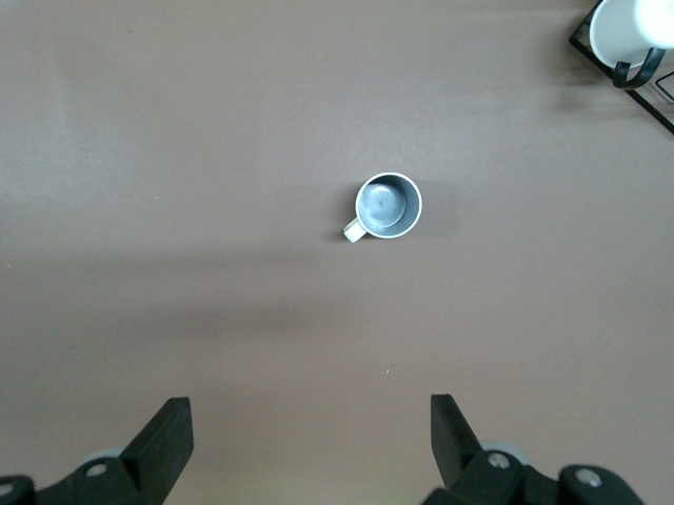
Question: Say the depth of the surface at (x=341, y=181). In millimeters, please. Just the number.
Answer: 595

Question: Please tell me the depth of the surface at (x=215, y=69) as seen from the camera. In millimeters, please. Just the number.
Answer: 568

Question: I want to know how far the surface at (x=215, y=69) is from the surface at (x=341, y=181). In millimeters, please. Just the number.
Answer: 236

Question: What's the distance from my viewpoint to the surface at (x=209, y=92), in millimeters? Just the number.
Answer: 573

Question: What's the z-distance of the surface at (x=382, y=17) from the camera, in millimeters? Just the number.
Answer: 555

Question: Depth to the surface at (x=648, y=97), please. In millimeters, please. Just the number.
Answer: 569

